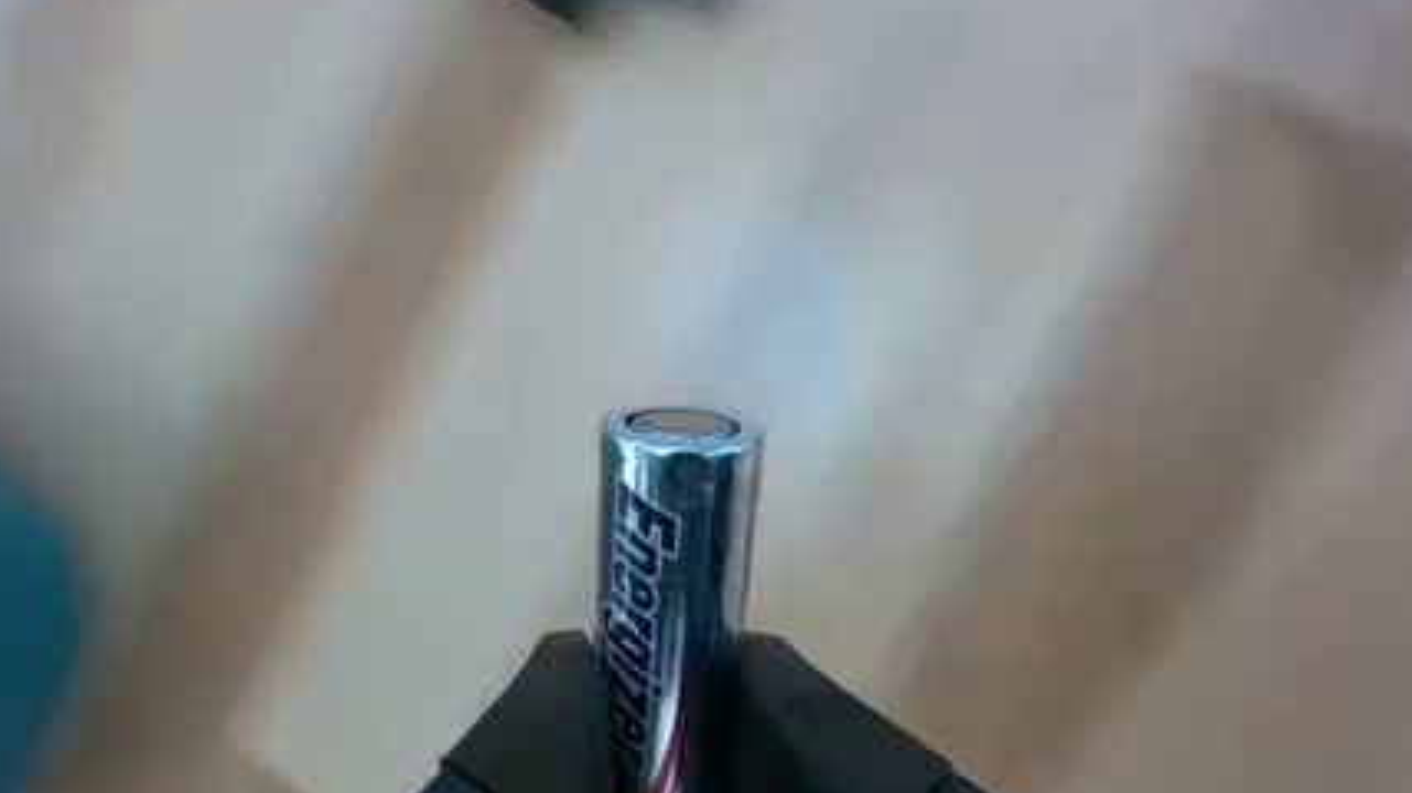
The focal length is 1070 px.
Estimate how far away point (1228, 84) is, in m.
0.153
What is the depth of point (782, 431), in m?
0.176
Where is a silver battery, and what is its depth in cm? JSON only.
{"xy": [676, 649], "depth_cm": 9.3}
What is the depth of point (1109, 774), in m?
0.162
